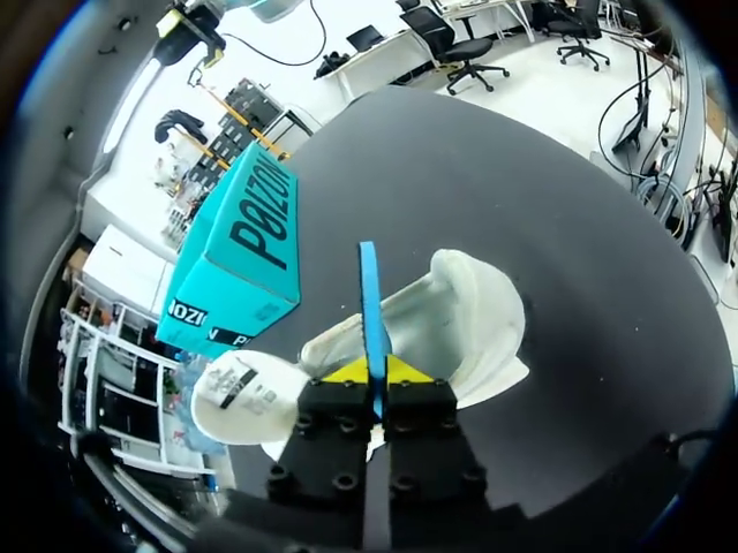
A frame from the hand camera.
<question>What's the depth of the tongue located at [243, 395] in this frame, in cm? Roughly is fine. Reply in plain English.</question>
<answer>I'd estimate 13 cm.</answer>
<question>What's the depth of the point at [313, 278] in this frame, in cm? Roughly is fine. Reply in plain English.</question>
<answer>I'd estimate 35 cm.</answer>
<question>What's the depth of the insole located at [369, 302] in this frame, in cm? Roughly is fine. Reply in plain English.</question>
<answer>I'd estimate 11 cm.</answer>
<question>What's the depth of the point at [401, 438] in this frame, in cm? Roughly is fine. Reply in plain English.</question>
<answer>I'd estimate 6 cm.</answer>
